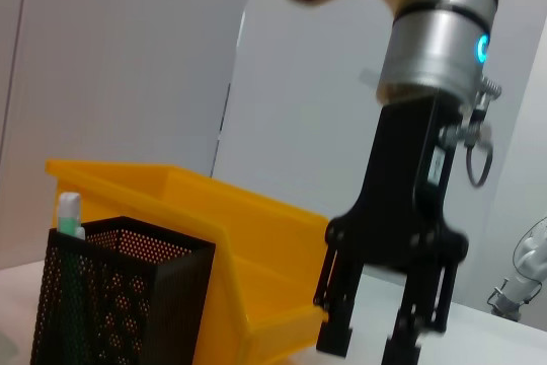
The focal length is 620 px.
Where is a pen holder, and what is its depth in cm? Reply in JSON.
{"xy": [121, 303], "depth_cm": 33.9}
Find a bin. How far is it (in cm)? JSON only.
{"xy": [242, 229], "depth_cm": 54.6}
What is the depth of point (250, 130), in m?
0.89
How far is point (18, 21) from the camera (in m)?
0.51
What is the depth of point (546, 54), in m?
2.38
